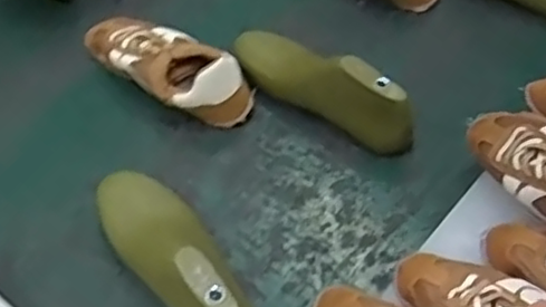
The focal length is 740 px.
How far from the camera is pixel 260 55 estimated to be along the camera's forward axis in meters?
0.86

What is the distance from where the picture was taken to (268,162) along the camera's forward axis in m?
0.81

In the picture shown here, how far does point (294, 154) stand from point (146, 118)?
6.91 inches

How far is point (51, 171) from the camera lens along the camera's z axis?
82.0 centimetres

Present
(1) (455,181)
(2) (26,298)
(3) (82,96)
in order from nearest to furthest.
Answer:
(2) (26,298), (1) (455,181), (3) (82,96)

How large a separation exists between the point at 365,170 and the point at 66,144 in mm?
328

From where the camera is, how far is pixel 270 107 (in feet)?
2.80

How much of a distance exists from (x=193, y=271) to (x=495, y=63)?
1.662ft

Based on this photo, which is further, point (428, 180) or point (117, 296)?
point (428, 180)

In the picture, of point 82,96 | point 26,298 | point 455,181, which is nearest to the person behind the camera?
point 26,298

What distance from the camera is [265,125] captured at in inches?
33.18

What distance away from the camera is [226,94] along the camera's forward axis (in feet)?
2.70

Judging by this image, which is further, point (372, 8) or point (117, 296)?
point (372, 8)

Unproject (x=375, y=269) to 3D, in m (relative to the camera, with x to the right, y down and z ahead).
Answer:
(0.100, 0.113, 0.713)

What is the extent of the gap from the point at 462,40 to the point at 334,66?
248 millimetres

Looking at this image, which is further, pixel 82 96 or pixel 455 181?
pixel 82 96

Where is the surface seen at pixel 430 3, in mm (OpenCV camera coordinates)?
(204, -194, 938)

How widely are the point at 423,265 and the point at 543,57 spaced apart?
1.366ft

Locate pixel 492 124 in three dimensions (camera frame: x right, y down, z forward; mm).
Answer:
(215, -28, 706)

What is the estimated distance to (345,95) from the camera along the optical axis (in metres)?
0.78

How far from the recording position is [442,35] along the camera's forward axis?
0.94 m

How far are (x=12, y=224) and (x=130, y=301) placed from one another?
0.497 ft

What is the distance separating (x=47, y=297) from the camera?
70.5 cm
